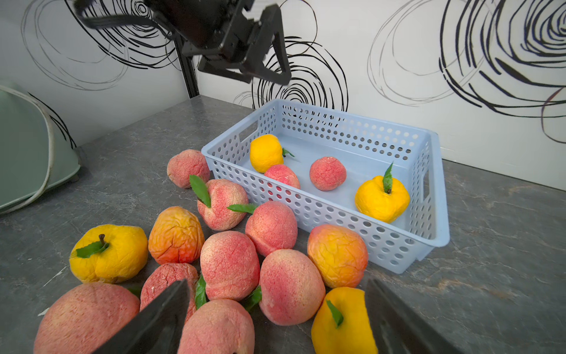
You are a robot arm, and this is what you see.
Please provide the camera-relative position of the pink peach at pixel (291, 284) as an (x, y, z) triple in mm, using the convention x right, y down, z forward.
(14, 95, 185)
